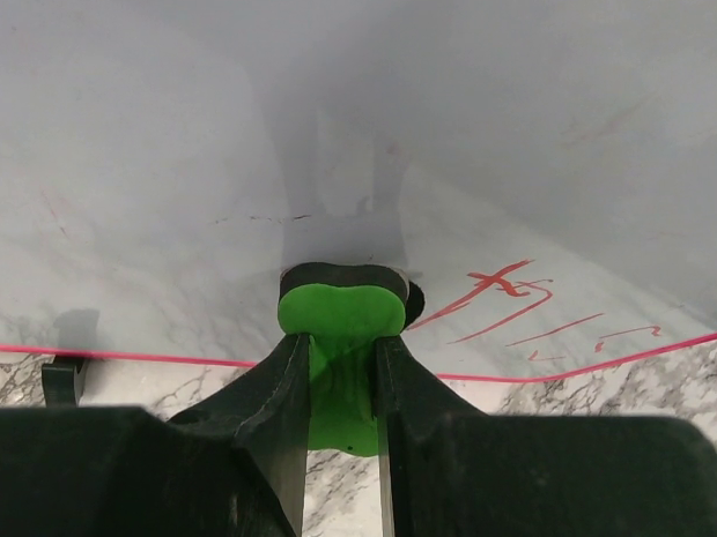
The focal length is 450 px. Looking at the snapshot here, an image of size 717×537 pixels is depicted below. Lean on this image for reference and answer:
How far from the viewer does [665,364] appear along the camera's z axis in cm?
36.2

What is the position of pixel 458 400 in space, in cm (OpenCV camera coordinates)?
(1.9, 2.6, 8.7)

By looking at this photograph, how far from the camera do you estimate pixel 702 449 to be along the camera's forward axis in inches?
1.26

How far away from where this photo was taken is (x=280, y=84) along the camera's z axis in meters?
0.10

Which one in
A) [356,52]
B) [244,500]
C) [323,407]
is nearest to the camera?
[244,500]

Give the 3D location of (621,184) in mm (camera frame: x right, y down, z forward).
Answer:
(73, -23, 124)

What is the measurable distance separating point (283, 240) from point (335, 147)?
37mm

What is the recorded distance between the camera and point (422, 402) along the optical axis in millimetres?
85

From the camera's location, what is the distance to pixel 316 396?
0.450ft

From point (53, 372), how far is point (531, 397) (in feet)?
0.97

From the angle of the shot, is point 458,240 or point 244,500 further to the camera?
point 458,240

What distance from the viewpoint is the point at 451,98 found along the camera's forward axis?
100 millimetres

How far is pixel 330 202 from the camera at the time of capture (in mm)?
126

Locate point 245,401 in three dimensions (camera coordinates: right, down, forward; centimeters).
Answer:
(-2.1, 2.5, 8.5)

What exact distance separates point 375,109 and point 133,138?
2.25 inches

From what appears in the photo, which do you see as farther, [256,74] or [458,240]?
[458,240]

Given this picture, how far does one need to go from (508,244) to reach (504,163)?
0.117 ft

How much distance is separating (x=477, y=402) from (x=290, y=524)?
233 millimetres

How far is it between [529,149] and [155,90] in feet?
0.29

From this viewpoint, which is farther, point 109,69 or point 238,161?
point 238,161

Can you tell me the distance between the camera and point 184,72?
9.4cm

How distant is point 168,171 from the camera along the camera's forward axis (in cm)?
11.5

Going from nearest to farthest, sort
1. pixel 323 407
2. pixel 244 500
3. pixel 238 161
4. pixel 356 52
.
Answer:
pixel 244 500
pixel 356 52
pixel 238 161
pixel 323 407
